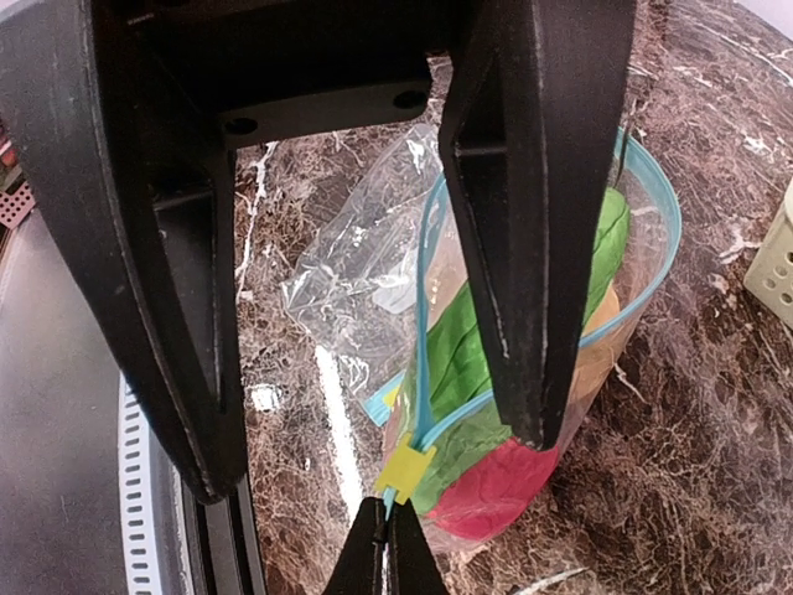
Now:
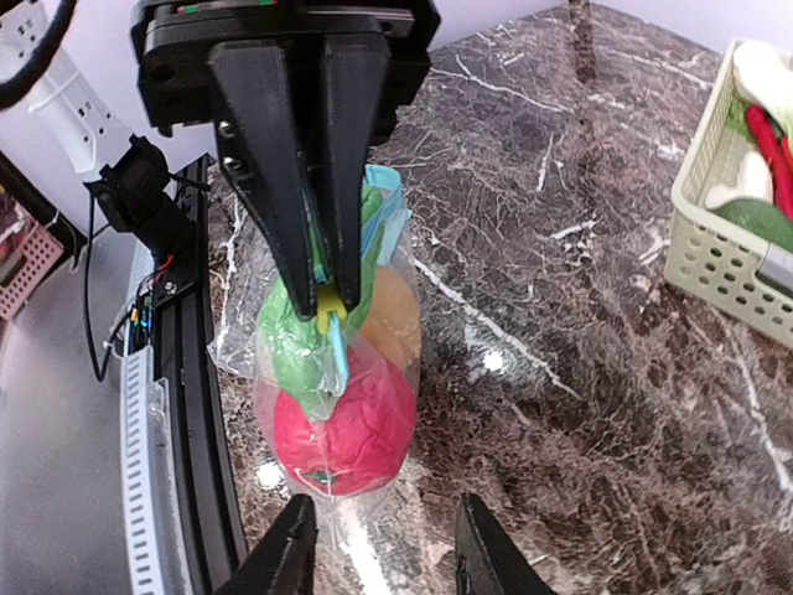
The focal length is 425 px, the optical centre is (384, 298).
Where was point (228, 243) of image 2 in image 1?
[259, 164]
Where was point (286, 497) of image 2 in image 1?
[305, 467]
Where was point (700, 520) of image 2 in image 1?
[739, 551]
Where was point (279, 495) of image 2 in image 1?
[296, 462]
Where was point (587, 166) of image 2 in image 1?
[672, 142]
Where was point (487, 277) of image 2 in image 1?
hidden
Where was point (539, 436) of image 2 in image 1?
[597, 437]
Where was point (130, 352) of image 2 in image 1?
hidden
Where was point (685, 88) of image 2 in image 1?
[774, 81]
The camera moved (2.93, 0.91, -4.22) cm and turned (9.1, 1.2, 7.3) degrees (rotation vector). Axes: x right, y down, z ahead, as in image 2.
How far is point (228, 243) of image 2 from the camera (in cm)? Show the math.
In image 1: (259, 164)
Lens distortion: too large to triangulate
Depth ≈ 45.0 cm
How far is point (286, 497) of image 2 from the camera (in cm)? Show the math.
In image 1: (305, 467)
Lens distortion: too large to triangulate
Depth ≈ 26.3 cm
